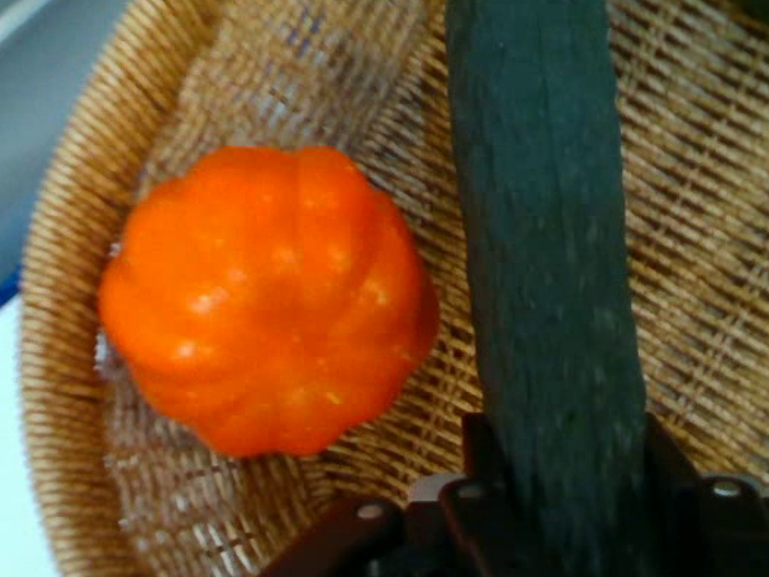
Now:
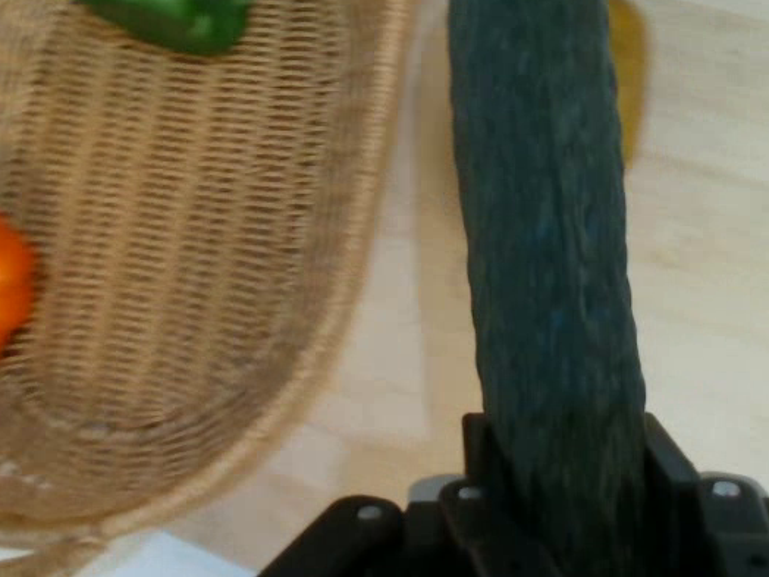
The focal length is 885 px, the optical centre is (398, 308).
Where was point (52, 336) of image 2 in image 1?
[400, 421]
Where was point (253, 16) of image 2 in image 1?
out of view
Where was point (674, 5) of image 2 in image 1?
out of view
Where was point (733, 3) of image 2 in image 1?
out of view
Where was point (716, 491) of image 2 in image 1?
on the gripper
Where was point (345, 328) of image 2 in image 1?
out of view
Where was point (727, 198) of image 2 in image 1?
out of view
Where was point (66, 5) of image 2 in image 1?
out of view
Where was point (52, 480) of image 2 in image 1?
out of view
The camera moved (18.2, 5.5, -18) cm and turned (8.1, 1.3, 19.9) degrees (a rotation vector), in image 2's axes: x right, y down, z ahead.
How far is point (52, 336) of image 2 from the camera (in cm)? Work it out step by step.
Same point in image 1: (400, 421)
Lens distortion: small
Corrected for the turn = (400, 421) rotated by (-8.1, -1.3, -19.9) degrees = (441, 545)
Shift in x = 441 - 52 = 389 px
Pixels from centre = 441 - 398 = 43 px
Depth = (focal length × move right - pixels from centre × move ahead) / shift = (885 × 18.2 - 43 × (-18)) / 389 = (16107 - (-774)) / 389 = 16881 / 389 = 43.4 cm
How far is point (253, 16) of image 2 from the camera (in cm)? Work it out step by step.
Same point in image 1: out of view, so can't triangulate
Depth ≈ 43.8 cm
